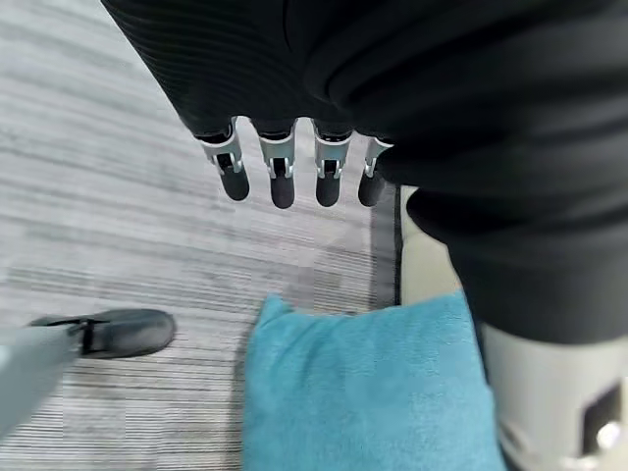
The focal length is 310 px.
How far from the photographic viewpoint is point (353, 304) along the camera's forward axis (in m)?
0.625

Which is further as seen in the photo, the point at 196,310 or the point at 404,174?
the point at 196,310

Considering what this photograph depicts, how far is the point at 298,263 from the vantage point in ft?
1.981

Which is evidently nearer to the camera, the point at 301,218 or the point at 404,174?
the point at 404,174

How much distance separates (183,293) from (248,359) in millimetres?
158

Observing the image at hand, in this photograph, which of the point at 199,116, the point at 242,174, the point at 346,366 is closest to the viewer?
the point at 199,116

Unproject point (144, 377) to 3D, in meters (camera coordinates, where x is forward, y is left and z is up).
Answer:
(0.474, 0.271, -0.191)

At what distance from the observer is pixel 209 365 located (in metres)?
0.503

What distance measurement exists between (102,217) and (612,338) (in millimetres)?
626

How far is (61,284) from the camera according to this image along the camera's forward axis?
0.474 meters

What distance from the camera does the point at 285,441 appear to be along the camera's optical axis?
35.4 cm

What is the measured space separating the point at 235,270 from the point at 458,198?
0.531 m

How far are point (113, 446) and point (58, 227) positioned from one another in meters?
0.345

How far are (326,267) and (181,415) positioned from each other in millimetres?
350

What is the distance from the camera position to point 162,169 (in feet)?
1.859

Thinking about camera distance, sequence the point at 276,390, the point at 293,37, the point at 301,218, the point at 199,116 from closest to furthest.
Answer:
the point at 293,37
the point at 199,116
the point at 276,390
the point at 301,218

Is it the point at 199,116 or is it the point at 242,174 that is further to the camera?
the point at 242,174

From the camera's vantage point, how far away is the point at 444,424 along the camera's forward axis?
0.266 metres

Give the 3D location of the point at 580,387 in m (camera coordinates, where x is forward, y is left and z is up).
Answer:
(0.068, -0.058, -0.030)

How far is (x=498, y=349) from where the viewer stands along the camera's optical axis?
0.250 feet

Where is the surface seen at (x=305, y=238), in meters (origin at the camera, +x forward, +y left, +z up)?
(0.625, 0.031, 0.029)

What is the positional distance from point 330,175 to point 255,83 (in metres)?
0.101

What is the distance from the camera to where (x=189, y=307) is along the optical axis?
0.519m
